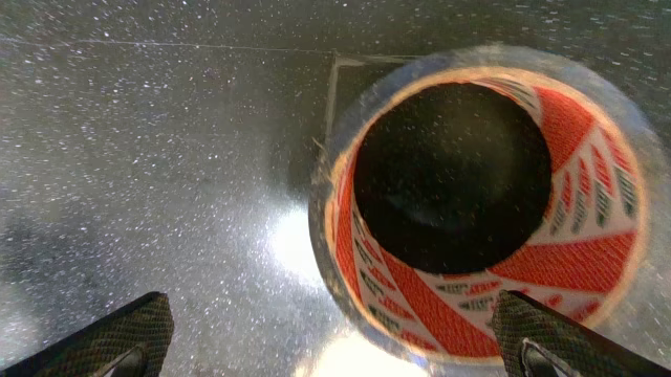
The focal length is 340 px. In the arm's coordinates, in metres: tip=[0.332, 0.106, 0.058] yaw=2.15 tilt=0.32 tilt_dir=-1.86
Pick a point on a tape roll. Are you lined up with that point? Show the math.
Tape roll: pixel (420, 312)
Where the gripper would land: (335, 294)
Gap right in the picture ≈ 0.025 m
Gap up in the picture ≈ -0.014 m
Picture right, in the arm's axes = (cos(yaw), sin(yaw)) = (cos(2.15), sin(2.15)) = (-0.547, 0.837)
Picture up, in the arm's axes = (-sin(yaw), cos(yaw)) = (-0.837, -0.547)
Move = gap right · picture right + gap up · picture up = 0.025 · (-0.547, 0.837) + (-0.014) · (-0.837, -0.547) = (-0.002, 0.029) m
Target = tip + move = (0.332, 0.106) + (-0.002, 0.029) = (0.330, 0.135) m
Length of the move = √((-0.002)² + 0.029²) = 0.029 m
Lined up (within 0.02 m)? 0.029 ≥ 0.02, so no
